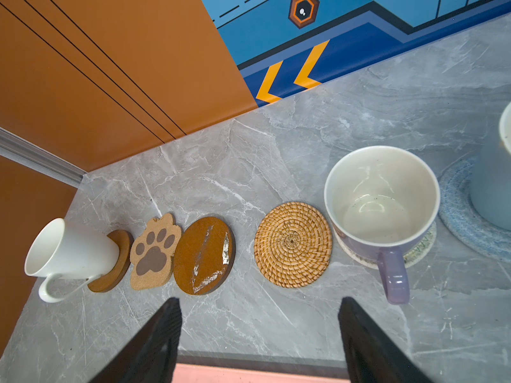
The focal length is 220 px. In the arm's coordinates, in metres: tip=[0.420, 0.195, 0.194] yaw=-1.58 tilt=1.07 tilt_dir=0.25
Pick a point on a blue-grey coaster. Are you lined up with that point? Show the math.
Blue-grey coaster: pixel (499, 244)
Spot straight below the gripper: (331, 317)
Gap right in the image: about 0.164 m
Gap up in the image: about 0.053 m
Image right, in the arm's axes = (cos(yaw), sin(yaw)) = (cos(-1.58), sin(-1.58)) = (-0.009, -1.000)
Image up, in the arm's axes = (-sin(yaw), cos(yaw)) = (1.000, -0.009)
Move = gap right * image right + gap up * image up = 0.164 * (-0.009, -1.000) + 0.053 * (1.000, -0.009) = (0.052, -0.164) m
New position = tip + move = (0.420, 0.195) + (0.052, -0.164) = (0.472, 0.031) m
Length of the move = sqrt(0.052^2 + (-0.164)^2) = 0.172 m
Lined up (within 0.02 m)? 0.172 >= 0.02, so no
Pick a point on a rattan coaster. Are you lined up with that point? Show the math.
Rattan coaster: pixel (293, 246)
Spot straight below the gripper: (331, 317)
Gap right in the image: about -0.036 m
Gap up in the image: about 0.076 m
Image right, in the arm's axes = (cos(yaw), sin(yaw)) = (cos(-1.58), sin(-1.58)) = (-0.009, -1.000)
Image up, in the arm's axes = (-sin(yaw), cos(yaw)) = (1.000, -0.009)
Move = gap right * image right + gap up * image up = -0.036 * (-0.009, -1.000) + 0.076 * (1.000, -0.009) = (0.076, 0.035) m
New position = tip + move = (0.420, 0.195) + (0.076, 0.035) = (0.496, 0.230) m
Length of the move = sqrt(0.076^2 + 0.035^2) = 0.084 m
Lined up (within 0.02 m)? 0.084 >= 0.02, so no
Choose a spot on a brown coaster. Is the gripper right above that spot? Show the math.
Brown coaster: pixel (205, 248)
Spot straight below the gripper: (331, 317)
Gap right in the image: about -0.171 m
Gap up in the image: about 0.089 m
Image right, in the arm's axes = (cos(yaw), sin(yaw)) = (cos(-1.58), sin(-1.58)) = (-0.009, -1.000)
Image up, in the arm's axes = (-sin(yaw), cos(yaw)) = (1.000, -0.009)
Move = gap right * image right + gap up * image up = -0.171 * (-0.009, -1.000) + 0.089 * (1.000, -0.009) = (0.091, 0.170) m
New position = tip + move = (0.420, 0.195) + (0.091, 0.170) = (0.511, 0.365) m
Length of the move = sqrt(0.091^2 + 0.170^2) = 0.193 m
Lined up (within 0.02 m)? 0.193 >= 0.02, so no
